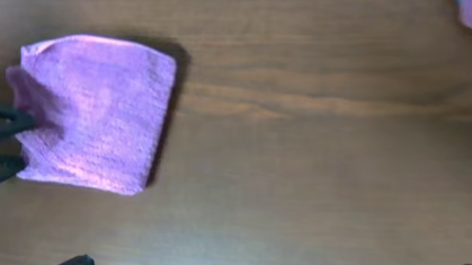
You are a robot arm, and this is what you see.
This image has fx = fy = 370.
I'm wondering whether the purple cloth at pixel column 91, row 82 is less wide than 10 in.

yes

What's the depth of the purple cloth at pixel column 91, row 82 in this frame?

34.5 cm

